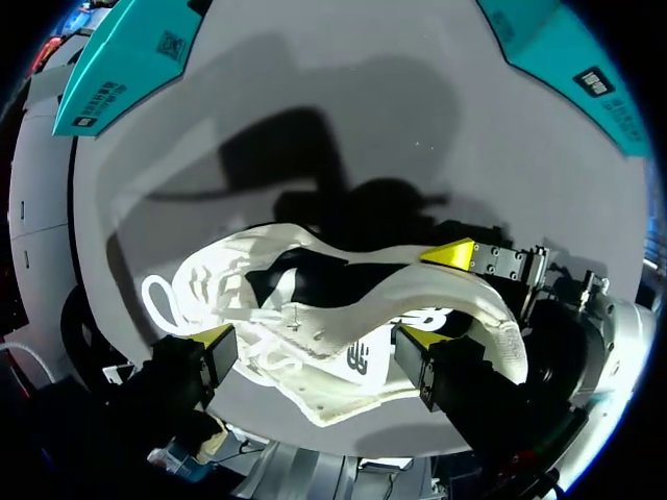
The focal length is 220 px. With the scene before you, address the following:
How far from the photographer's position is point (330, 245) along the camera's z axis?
19.2cm

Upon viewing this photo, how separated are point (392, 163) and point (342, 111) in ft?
0.205

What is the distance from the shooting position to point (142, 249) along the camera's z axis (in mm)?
252

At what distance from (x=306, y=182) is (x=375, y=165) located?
0.060 metres

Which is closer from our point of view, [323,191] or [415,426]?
[323,191]

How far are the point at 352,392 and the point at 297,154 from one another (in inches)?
7.33

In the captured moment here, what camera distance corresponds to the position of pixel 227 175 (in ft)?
0.648

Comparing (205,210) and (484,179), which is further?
(205,210)

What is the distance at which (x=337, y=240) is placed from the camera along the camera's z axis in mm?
190

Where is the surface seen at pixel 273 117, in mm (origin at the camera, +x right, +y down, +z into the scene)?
(-49, -124, 176)

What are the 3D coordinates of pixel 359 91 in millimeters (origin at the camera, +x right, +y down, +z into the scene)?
(29, -139, 156)

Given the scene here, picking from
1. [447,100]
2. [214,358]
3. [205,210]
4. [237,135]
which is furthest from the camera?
[205,210]

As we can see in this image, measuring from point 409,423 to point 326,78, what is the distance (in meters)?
0.426

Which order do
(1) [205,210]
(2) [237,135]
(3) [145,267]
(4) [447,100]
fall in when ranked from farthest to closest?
(3) [145,267], (1) [205,210], (2) [237,135], (4) [447,100]

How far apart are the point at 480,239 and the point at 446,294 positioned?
105 millimetres

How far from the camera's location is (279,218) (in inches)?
7.72

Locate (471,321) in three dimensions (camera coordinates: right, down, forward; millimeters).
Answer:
(114, 56, 139)

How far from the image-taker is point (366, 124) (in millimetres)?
163

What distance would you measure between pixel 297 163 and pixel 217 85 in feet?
0.487

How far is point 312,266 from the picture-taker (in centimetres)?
14.4

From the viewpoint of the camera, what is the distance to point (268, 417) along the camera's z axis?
276 millimetres

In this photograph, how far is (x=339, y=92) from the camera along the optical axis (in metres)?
0.160

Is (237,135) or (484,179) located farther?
(237,135)
